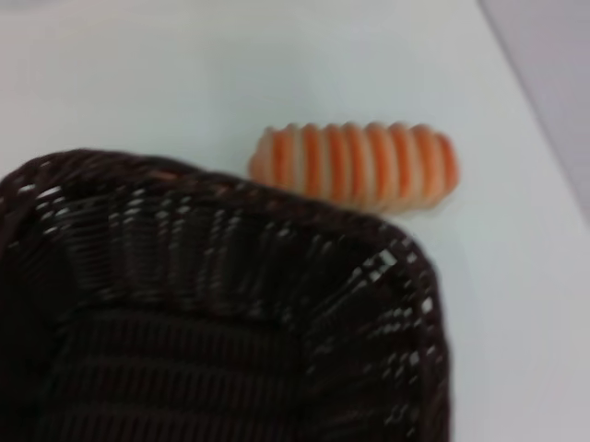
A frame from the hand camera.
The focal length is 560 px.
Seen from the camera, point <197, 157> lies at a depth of 0.376 metres.
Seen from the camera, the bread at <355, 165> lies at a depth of 0.346 metres.
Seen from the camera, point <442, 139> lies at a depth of 0.384 metres.
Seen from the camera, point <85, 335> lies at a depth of 0.298 metres.
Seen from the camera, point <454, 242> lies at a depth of 0.402 metres.
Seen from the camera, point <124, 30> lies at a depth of 0.412 metres.
